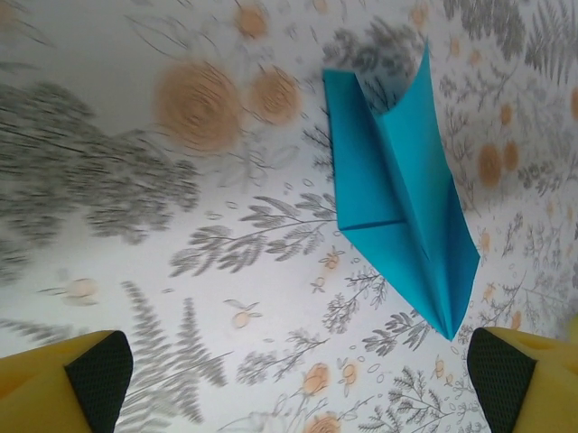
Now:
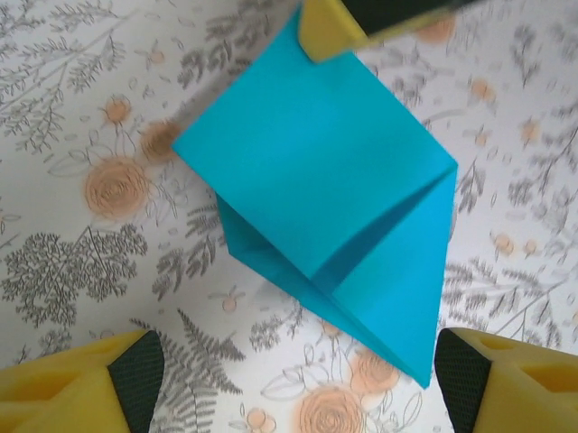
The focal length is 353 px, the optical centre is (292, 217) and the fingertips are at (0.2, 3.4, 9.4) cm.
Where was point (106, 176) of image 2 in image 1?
[196, 85]
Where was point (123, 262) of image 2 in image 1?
[158, 204]
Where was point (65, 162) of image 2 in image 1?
[158, 26]
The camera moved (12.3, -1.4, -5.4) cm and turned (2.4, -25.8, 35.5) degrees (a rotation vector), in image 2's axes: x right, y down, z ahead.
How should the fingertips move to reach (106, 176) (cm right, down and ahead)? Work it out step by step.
Same point in image 1: (196, 85)
Lens distortion: small
Without the rotation = (196, 85) rotated by (-2.4, 25.8, -35.5) degrees = (298, 136)
Disparity in x = 298 − 106 = 192 px
Pixels from centre = 298 − 292 = 6 px
Depth = (focal length × move right − pixels from centre × move ahead) ÷ disparity = (353 × 12.3 − 6 × (-5.4)) ÷ 192 = (4341.9 − (-32.4)) ÷ 192 = 4374.3 ÷ 192 = 22.8 cm
Right of the camera = (x − centre x) × depth ÷ focal length = (106 − 292) × 22.8 ÷ 353 = -12.0 cm
Down from the camera = (y − centre y) × depth ÷ focal length = (176 − 217) × 22.8 ÷ 353 = -2.6 cm
Offset = (right, down, depth) − fingertips = (-12.0, -2.6, 22.8) − (0.2, 3.4, 9.4) = (-12.2, -6.0, 13.4) cm
Between the fingers? no
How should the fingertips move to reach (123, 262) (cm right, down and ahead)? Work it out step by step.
Same point in image 1: (158, 204)
Lens distortion: small
Without the rotation = (158, 204) rotated by (-2.4, 25.8, -35.5) degrees = (334, 247)
Disparity in x = 334 − 123 = 211 px
Pixels from centre = 334 − 292 = 42 px
Depth = (focal length × move right − pixels from centre × move ahead) ÷ disparity = (353 × 12.3 − 42 × (-5.4)) ÷ 211 = (4341.9 − (-226.8)) ÷ 211 = 4568.7 ÷ 211 = 21.7 cm
Right of the camera = (x − centre x) × depth ÷ focal length = (123 − 292) × 21.7 ÷ 353 = -10.4 cm
Down from the camera = (y − centre y) × depth ÷ focal length = (262 − 217) × 21.7 ÷ 353 = 2.8 cm
Offset = (right, down, depth) − fingertips = (-10.4, 2.8, 21.7) − (0.2, 3.4, 9.4) = (-10.6, -0.6, 12.3) cm
Between the fingers? no
